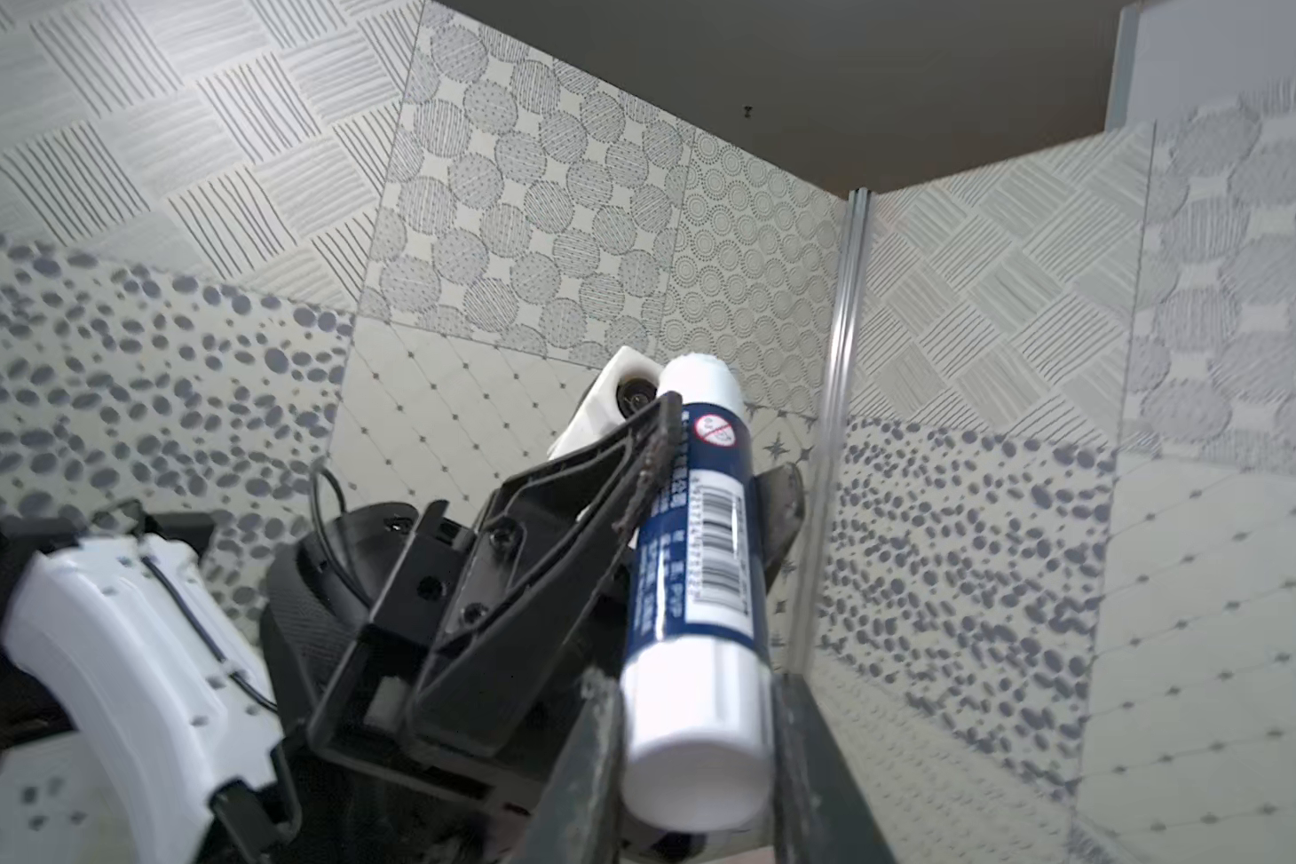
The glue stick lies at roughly 83 mm from the camera.
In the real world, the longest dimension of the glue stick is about 89 mm.
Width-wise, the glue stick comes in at 22 mm.
